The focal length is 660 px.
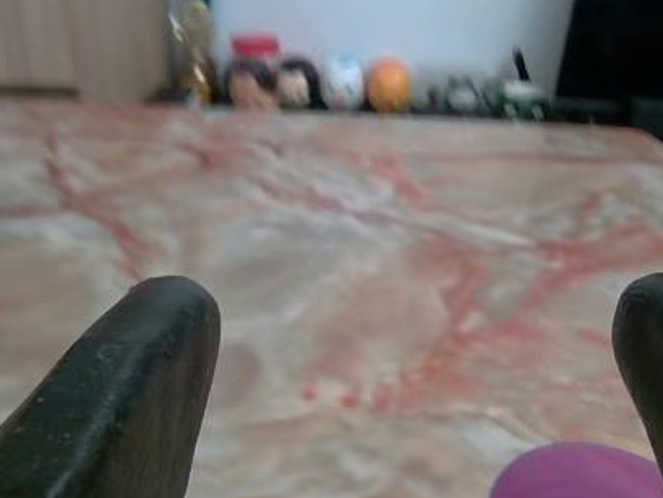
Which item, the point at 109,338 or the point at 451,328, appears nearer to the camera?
the point at 109,338

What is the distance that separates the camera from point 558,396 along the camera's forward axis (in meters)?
0.37

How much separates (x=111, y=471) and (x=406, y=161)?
68.9 cm

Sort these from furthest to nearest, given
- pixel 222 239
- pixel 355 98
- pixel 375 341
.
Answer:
pixel 355 98
pixel 222 239
pixel 375 341

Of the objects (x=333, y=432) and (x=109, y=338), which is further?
(x=333, y=432)

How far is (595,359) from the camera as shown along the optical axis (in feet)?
1.33

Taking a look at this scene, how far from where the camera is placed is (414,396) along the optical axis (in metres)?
0.37

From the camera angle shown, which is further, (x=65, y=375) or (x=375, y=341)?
(x=375, y=341)

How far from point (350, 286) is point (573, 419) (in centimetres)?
18.8

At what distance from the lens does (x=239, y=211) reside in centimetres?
59.5

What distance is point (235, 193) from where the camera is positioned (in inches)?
24.82

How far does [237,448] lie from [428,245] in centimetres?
27.0

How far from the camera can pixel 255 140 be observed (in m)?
0.78

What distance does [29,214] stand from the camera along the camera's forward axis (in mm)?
578

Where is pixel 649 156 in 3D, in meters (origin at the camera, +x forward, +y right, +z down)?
(0.791, 0.394, -0.116)

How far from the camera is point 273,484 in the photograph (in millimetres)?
310

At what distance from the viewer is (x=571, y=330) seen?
0.44 metres

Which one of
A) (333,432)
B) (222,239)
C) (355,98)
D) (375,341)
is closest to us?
(333,432)

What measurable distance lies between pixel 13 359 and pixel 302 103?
3.816ft

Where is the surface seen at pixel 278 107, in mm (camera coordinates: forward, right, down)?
(1419, -114, -302)

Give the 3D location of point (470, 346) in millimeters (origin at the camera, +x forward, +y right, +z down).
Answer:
(415, 89, 62)

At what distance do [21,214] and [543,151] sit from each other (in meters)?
0.58

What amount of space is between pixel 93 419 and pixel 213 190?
582 mm
